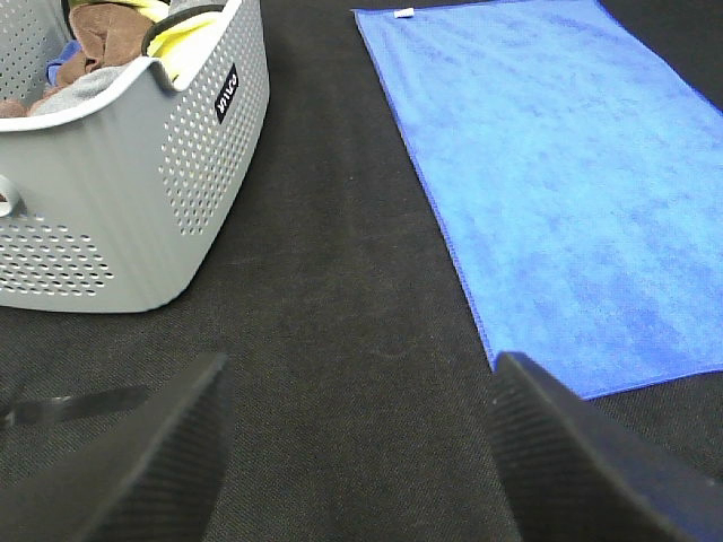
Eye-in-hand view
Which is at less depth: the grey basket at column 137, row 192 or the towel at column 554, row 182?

The grey basket

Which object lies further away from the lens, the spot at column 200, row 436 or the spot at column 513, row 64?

The spot at column 513, row 64

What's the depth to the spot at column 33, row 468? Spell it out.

Thirty-five centimetres

